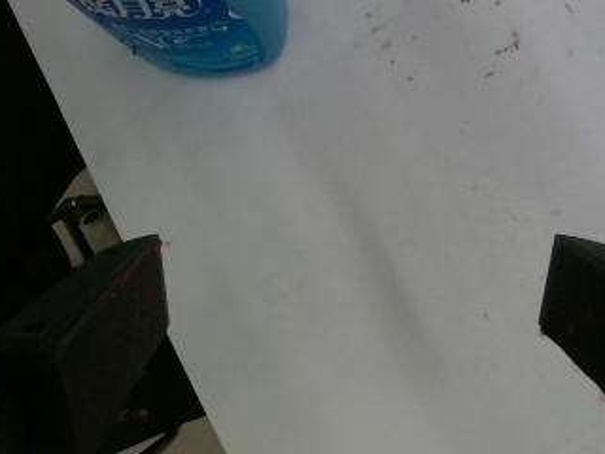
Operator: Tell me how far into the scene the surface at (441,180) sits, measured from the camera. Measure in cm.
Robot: 21.7 centimetres
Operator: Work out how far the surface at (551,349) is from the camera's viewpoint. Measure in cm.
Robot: 21.0 centimetres
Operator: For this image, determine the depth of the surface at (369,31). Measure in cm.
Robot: 22.0 centimetres
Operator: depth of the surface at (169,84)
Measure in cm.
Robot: 24.5 centimetres
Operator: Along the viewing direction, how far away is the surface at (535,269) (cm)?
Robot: 21.0 centimetres
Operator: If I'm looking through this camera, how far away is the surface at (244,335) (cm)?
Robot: 24.1 centimetres
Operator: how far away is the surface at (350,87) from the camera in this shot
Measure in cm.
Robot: 22.4 centimetres
